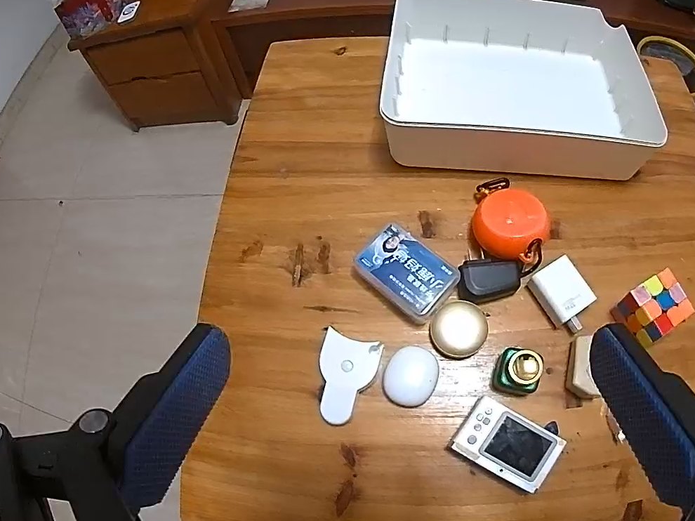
If a card slides sideways across the lens and the gold cap near (519, 370) is still visible after the colour cube near (653, 305) is hidden, which side did the card come from, left or right?
[a] right [b] left
[a]
From the camera's view, which of left or right makes the statement 'the black key fob lies to the ___ of the colour cube near (653, 305)' true?
[a] right [b] left
[b]
With x increasing rightward, is the step dx from the image centre to the gold round tin near (459, 328) positive?
[a] no [b] yes
[b]
Should someone behind the camera, looking the same way, grab the white charger with their right or left hand to avoid reaching across their body?
[a] left [b] right
[b]
